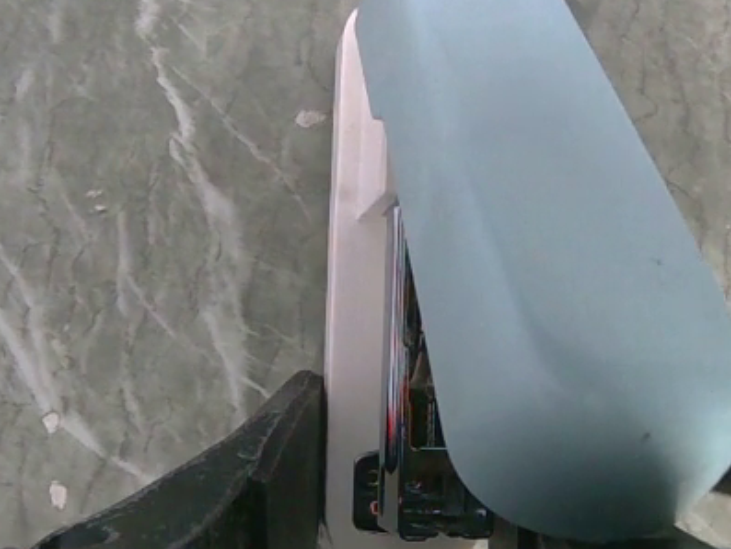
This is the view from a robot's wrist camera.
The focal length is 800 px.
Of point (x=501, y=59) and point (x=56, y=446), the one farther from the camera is point (x=56, y=446).
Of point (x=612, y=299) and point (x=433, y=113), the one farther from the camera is point (x=433, y=113).
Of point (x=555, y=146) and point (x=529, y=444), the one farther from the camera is point (x=555, y=146).
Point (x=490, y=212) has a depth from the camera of 3.1 in.
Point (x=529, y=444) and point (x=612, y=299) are 0.6 in apart.
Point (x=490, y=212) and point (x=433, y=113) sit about 0.7 in from each other.
